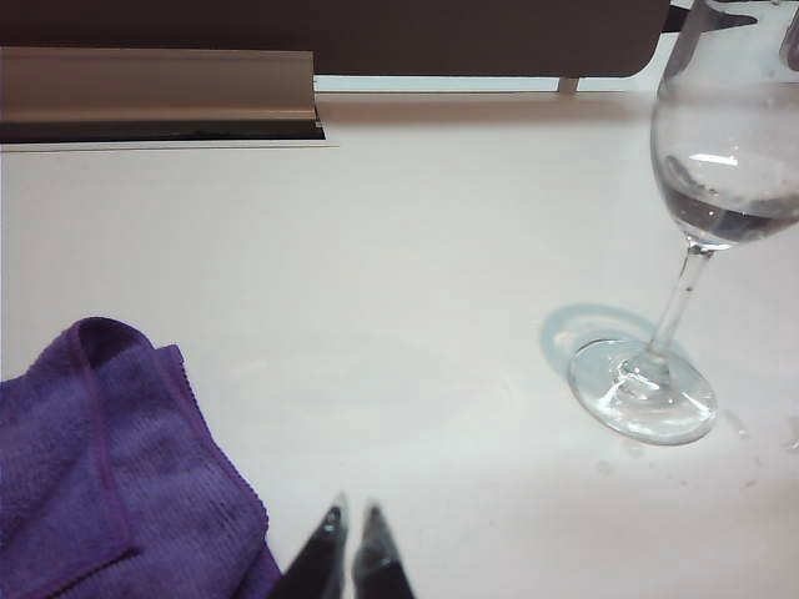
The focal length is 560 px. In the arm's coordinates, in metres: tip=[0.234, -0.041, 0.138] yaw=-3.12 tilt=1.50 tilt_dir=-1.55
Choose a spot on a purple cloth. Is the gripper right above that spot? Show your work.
Purple cloth: at (106, 463)
Spot straight below the gripper: below the image
Offset right in the image ≈ -0.110 m
Offset up in the image ≈ 0.095 m
Image right, in the arm's axes = (cos(yaw), sin(yaw)) = (cos(-3.12), sin(-3.12)) = (-1.000, -0.022)
Image up, in the arm's axes = (-sin(yaw), cos(yaw)) = (0.022, -1.000)
Move = offset right × image right + offset up × image up = -0.110 × (-1.000, -0.022) + 0.095 × (0.022, -1.000) = (0.112, -0.093) m
Target = tip + move = (0.234, -0.041) + (0.112, -0.093) = (0.346, -0.134) m
Distance to move = √(0.112² + (-0.093)²) = 0.146 m
Lined up (within 0.02 m)? 0.146 ≥ 0.02, so no
